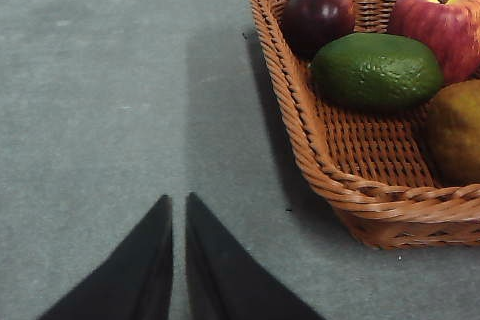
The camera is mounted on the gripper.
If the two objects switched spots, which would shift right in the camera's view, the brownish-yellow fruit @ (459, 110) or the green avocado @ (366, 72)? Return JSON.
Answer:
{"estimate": "the green avocado"}
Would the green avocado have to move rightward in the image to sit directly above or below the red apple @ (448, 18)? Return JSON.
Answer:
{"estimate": "yes"}
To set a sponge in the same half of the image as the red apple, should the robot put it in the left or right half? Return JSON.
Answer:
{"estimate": "right"}
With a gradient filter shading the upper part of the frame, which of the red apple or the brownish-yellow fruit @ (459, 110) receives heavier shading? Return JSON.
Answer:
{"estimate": "the red apple"}
